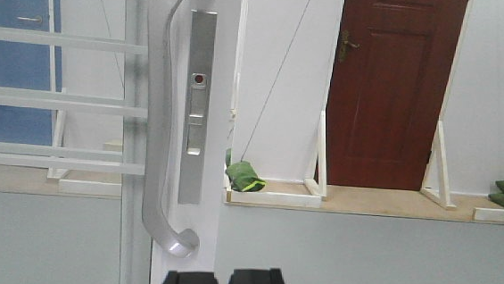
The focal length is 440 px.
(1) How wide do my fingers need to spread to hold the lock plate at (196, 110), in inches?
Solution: Roughly 1.0in
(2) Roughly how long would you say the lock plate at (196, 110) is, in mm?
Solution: Roughly 216mm
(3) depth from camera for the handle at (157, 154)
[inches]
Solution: Roughly 18.7in
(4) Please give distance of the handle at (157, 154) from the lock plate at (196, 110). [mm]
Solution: Roughly 70mm
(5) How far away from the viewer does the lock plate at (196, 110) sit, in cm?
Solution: Roughly 49.7cm
